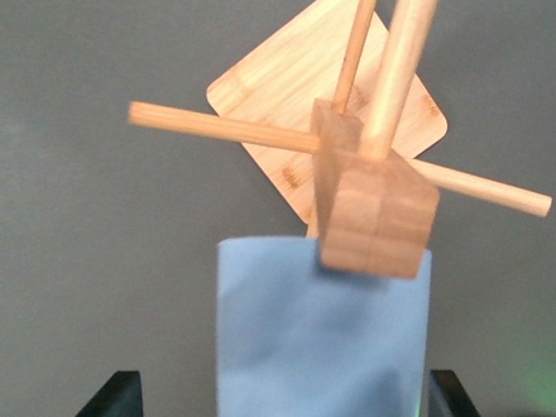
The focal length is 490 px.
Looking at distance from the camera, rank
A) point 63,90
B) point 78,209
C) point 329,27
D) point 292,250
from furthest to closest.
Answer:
1. point 78,209
2. point 63,90
3. point 329,27
4. point 292,250

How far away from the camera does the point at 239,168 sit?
0.460 meters

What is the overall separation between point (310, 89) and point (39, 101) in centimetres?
24.3

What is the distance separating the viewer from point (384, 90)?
12.9 centimetres

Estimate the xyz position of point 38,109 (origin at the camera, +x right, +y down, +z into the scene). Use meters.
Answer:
(-0.215, -0.089, 0.453)

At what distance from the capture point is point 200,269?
19.27 inches

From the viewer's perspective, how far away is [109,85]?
44.4 cm

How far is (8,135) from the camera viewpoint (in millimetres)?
460

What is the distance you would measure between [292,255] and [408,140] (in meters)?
0.327

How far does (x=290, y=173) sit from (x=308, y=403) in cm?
31.8

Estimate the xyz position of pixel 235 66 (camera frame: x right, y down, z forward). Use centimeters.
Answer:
(-3.6, -12.2, 42.6)

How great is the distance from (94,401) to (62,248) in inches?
15.32

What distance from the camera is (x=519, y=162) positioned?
448mm

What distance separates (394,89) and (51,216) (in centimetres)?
43.2

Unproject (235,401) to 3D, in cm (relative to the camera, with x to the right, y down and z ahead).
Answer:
(-1.3, 6.0, 15.1)

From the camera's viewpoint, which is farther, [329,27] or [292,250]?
[329,27]

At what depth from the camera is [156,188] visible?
468 mm

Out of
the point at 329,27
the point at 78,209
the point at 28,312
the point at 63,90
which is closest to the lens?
the point at 329,27

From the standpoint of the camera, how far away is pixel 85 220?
48.0cm

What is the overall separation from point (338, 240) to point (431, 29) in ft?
1.198

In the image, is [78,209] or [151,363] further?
[151,363]

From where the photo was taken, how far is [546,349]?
19.67 inches

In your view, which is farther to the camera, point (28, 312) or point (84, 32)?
point (28, 312)
